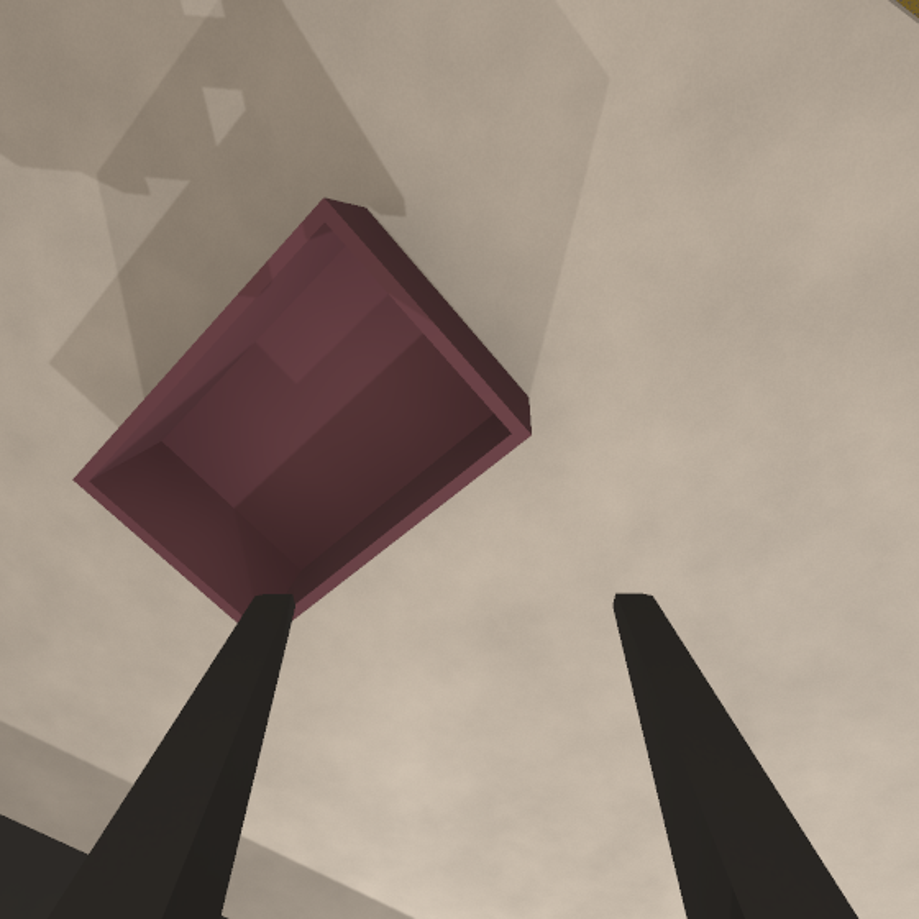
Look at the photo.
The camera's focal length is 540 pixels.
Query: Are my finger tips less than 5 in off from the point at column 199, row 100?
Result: No
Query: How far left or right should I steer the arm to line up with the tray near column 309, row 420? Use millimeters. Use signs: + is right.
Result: -56
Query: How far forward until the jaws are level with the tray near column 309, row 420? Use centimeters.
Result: 10.7
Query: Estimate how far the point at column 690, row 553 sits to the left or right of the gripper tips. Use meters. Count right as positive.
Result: +0.094
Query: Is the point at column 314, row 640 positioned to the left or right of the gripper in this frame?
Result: left
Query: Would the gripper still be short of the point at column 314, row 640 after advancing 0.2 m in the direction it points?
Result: No
